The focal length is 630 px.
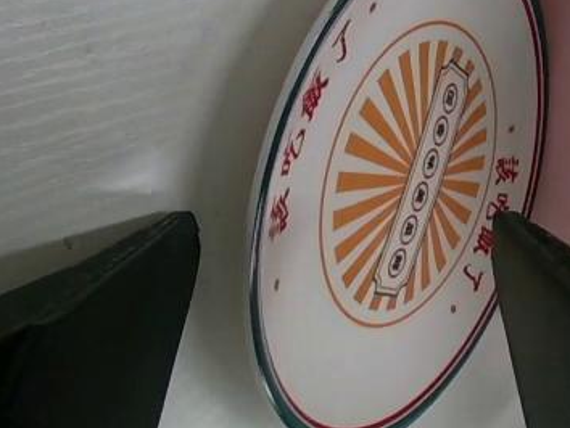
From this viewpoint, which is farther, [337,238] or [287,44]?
[337,238]

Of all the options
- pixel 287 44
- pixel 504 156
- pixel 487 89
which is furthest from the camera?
pixel 504 156

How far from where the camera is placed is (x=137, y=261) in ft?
0.387

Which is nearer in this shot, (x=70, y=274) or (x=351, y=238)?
(x=70, y=274)

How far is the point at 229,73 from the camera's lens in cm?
15.2

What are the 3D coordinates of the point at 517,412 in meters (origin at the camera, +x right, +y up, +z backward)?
(0.152, -0.129, -0.406)

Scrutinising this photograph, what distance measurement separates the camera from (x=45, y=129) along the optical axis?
0.124 metres

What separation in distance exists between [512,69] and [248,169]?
13.7cm

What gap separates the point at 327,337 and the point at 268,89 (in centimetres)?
8.5

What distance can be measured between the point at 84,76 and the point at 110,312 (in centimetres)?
4.8

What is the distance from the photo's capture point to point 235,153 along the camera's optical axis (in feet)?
0.526

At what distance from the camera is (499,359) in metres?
0.352

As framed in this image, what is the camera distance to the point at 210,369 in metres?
0.177

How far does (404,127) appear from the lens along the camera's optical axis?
206mm

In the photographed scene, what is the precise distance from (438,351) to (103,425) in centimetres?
17.8

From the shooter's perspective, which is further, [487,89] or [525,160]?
[525,160]

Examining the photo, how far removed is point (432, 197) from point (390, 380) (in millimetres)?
70

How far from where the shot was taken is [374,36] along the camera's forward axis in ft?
0.584

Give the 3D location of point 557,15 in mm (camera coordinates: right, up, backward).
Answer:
(114, 83, -246)

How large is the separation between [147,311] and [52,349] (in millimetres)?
35

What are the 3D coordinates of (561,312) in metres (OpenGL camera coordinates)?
(0.042, -0.015, -0.093)

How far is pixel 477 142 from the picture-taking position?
25.0 cm

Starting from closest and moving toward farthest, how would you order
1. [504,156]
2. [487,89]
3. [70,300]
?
[70,300] < [487,89] < [504,156]
